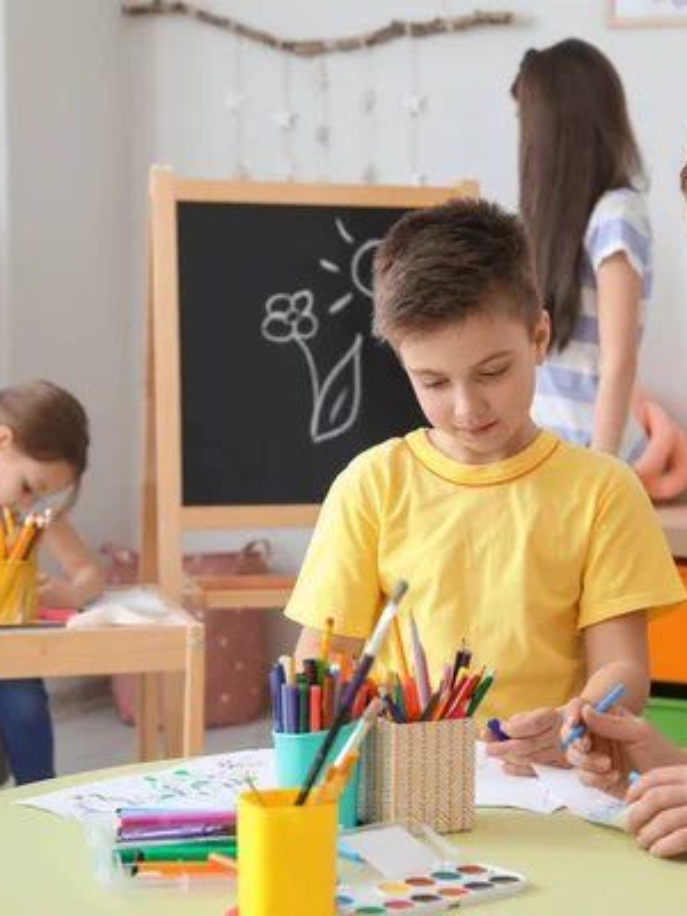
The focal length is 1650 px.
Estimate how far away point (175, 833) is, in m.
1.115
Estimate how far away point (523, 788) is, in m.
1.287
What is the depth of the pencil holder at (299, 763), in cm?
115.6
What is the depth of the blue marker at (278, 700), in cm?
116.5
